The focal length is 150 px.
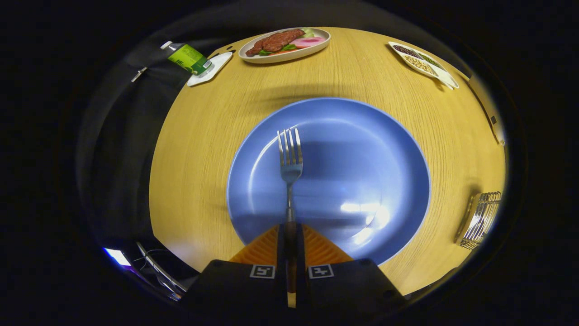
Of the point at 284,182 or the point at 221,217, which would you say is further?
the point at 221,217

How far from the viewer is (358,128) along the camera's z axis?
0.138 meters

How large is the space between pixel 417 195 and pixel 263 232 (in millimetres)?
164

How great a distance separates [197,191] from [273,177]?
13.3 cm

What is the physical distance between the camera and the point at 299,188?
0.477 ft

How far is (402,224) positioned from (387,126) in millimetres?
116

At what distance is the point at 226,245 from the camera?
16.3 centimetres

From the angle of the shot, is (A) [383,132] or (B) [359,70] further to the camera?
(B) [359,70]

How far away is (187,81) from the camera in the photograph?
0.893ft

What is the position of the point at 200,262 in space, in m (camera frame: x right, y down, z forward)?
(-0.165, 0.190, 0.171)

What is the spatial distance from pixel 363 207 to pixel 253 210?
111 millimetres

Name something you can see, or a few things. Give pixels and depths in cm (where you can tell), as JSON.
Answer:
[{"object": "wooden bench", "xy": [203, 136], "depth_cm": 20.5}, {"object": "blue plate", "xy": [362, 149], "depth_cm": 13.6}, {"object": "wire cutlery holder", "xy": [481, 219]}, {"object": "fork", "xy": [289, 158], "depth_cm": 15.0}, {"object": "green bottle", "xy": [189, 59]}, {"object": "small white tray", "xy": [212, 70], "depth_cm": 25.2}]

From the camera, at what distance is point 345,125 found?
0.142 metres

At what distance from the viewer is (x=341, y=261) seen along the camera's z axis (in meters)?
0.072

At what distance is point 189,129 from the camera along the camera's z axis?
0.728ft

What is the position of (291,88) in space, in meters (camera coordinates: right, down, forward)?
(-0.003, -0.130, 0.180)

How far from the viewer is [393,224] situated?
0.114 m

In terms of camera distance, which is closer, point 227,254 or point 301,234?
point 301,234
